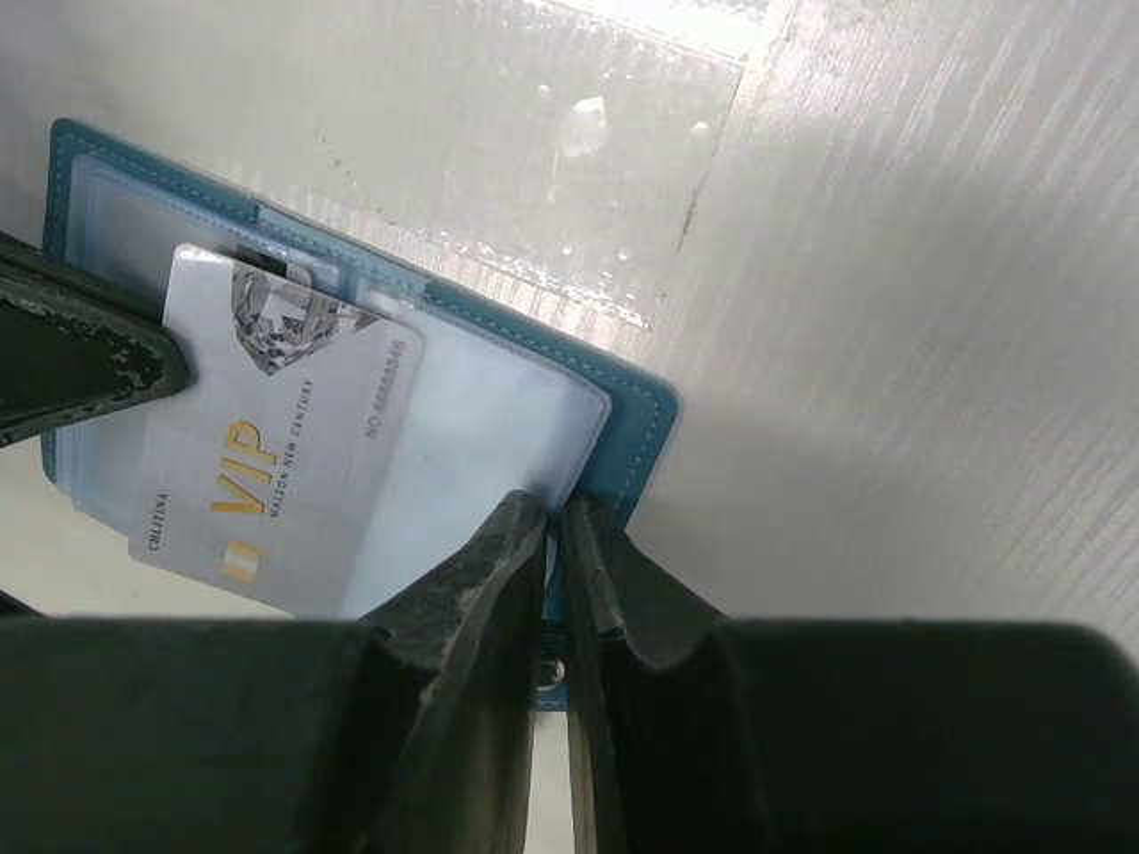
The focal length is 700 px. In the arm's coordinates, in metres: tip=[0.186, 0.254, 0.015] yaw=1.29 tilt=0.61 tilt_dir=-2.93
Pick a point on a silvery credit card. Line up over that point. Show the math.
Silvery credit card: pixel (267, 454)
Where the gripper would land: (559, 512)
Error right in the image ~ -0.068 m
Error up in the image ~ 0.008 m
Image right, in the arm's axes = (cos(yaw), sin(yaw)) = (cos(1.29), sin(1.29)) = (0.277, 0.961)
Image up, in the arm's axes = (-sin(yaw), cos(yaw)) = (-0.961, 0.277)
Move = error right * image right + error up * image up = -0.068 * (0.277, 0.961) + 0.008 * (-0.961, 0.277) = (-0.027, -0.063) m
New position = tip + move = (0.186, 0.254) + (-0.027, -0.063) = (0.159, 0.191) m
Length of the move = sqrt((-0.027)**2 + (-0.063)**2) = 0.069 m
Already lined up (within 0.02 m)? 0.069 >= 0.02, so no
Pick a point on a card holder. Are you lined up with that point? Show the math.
Card holder: pixel (516, 404)
Where the gripper would land: (559, 512)
Error right in the image ~ -0.009 m
Error up in the image ~ 0.023 m
Image right, in the arm's axes = (cos(yaw), sin(yaw)) = (cos(1.29), sin(1.29)) = (0.277, 0.961)
Image up, in the arm's axes = (-sin(yaw), cos(yaw)) = (-0.961, 0.277)
Move = error right * image right + error up * image up = -0.009 * (0.277, 0.961) + 0.023 * (-0.961, 0.277) = (-0.025, -0.002) m
New position = tip + move = (0.186, 0.254) + (-0.025, -0.002) = (0.161, 0.252) m
Length of the move = sqrt((-0.025)**2 + (-0.002)**2) = 0.025 m
Lined up (within 0.02 m)? 0.025 >= 0.02, so no
